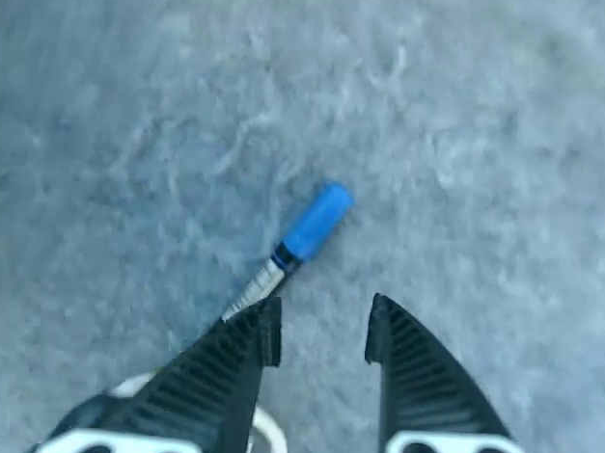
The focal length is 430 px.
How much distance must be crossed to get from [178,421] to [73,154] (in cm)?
10.4

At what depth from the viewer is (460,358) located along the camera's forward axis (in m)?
0.145

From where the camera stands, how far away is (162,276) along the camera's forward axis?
0.154 m

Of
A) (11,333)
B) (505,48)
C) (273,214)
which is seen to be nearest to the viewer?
(505,48)

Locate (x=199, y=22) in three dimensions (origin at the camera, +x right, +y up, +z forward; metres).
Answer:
(-0.031, 0.061, 0.131)

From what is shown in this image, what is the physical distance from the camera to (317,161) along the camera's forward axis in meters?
0.135

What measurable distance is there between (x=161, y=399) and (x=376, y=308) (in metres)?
0.061

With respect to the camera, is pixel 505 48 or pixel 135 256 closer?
pixel 505 48

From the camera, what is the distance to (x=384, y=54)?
12.5 centimetres

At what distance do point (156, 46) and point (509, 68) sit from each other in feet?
0.340

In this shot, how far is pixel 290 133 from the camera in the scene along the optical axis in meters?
0.135

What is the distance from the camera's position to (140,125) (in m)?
0.141

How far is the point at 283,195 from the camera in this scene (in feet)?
0.459

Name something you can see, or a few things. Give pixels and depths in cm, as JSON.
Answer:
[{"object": "blue-capped pen", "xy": [308, 228], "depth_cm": 13.4}]

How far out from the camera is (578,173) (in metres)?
0.125

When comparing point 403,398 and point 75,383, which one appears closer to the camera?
point 403,398

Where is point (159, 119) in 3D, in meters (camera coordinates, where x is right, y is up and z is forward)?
(-0.045, 0.034, 0.140)

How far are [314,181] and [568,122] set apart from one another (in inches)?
2.96
